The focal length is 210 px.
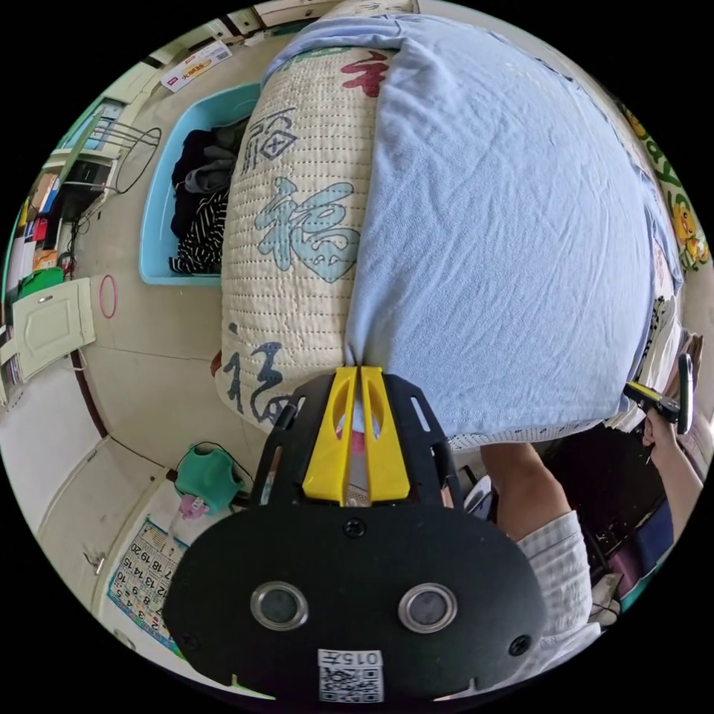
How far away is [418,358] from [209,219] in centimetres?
68.4

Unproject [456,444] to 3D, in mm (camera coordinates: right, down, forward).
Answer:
(127, 106, 246)

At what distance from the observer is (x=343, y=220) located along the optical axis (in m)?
0.158

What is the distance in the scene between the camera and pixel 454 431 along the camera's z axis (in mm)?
211

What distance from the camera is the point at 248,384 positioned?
216 mm

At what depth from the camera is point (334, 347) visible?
0.195 m

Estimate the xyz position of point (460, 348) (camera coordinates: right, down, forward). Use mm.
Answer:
(93, -15, 181)

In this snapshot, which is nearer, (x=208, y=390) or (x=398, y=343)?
(x=398, y=343)

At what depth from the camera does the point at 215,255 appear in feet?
1.597

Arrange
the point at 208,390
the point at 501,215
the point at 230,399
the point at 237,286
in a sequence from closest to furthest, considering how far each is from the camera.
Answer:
the point at 501,215 < the point at 237,286 < the point at 230,399 < the point at 208,390

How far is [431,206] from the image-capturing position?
13.8 centimetres

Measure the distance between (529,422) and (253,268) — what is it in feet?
1.236

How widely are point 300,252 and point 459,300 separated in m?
0.146

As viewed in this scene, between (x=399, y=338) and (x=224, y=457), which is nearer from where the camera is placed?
(x=399, y=338)

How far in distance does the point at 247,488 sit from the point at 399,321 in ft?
5.022

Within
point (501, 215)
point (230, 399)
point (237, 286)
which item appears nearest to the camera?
point (501, 215)

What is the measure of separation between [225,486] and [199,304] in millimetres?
1012

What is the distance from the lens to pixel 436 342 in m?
0.179

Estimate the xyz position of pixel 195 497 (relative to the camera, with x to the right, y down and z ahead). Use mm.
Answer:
(-883, 716, 765)

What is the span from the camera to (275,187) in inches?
5.73

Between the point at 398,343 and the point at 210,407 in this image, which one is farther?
the point at 210,407

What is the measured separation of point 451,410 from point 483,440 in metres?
0.106

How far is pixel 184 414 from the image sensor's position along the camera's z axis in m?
0.952
